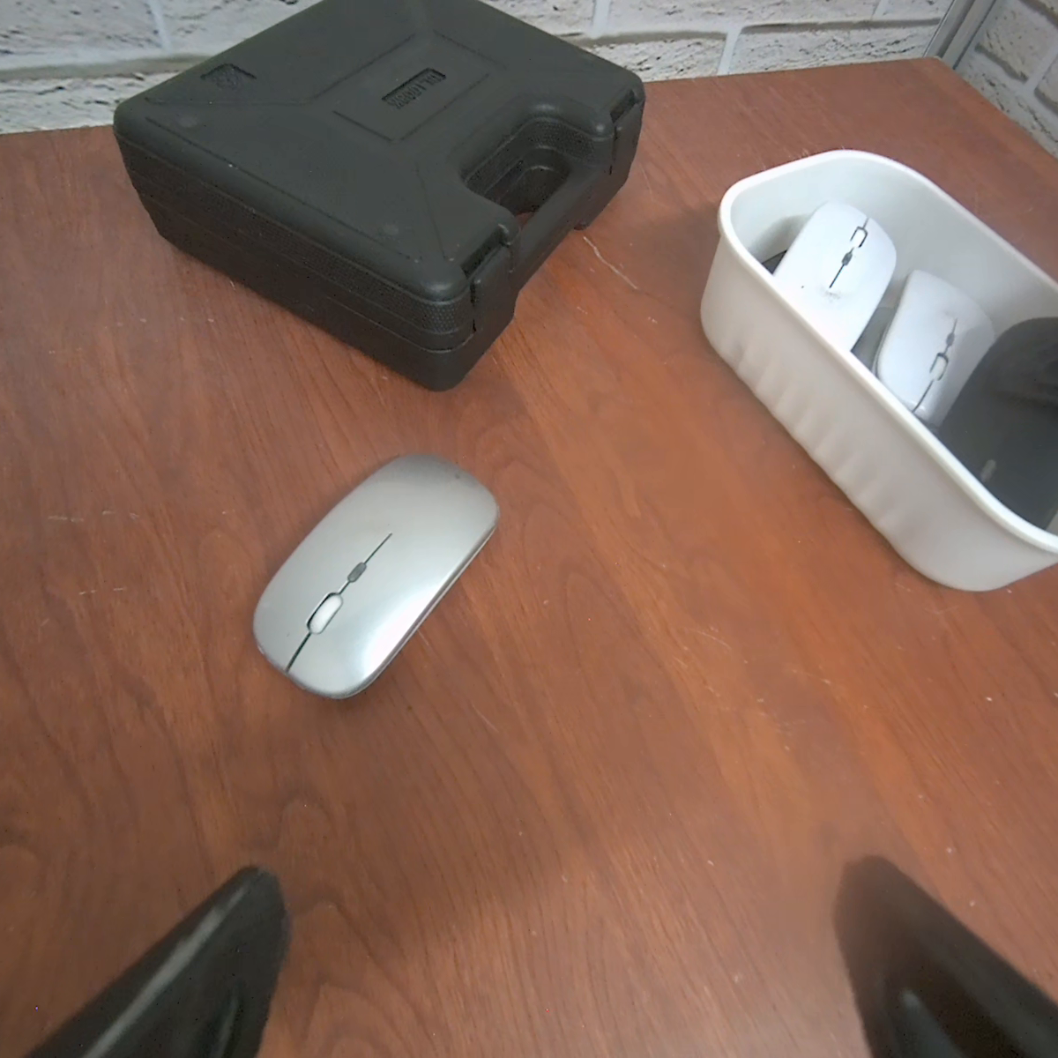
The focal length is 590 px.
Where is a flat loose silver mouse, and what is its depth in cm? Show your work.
Position in the image: (376, 573)
Edge pixels: (286, 674), (458, 466)
Size in the image = √((458 − 286)² + (674 − 466)²) = 270 px
True size ≈ 10.7 cm
Depth = focal length × true size ÷ size in the image = 590 × 10.7 ÷ 270 = 23.4 cm
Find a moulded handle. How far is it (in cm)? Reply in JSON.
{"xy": [560, 220], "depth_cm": 32.5}
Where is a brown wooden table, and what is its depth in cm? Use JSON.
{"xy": [651, 778], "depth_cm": 23.8}
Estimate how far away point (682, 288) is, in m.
0.380
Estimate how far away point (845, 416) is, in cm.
29.0
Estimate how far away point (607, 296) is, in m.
0.364
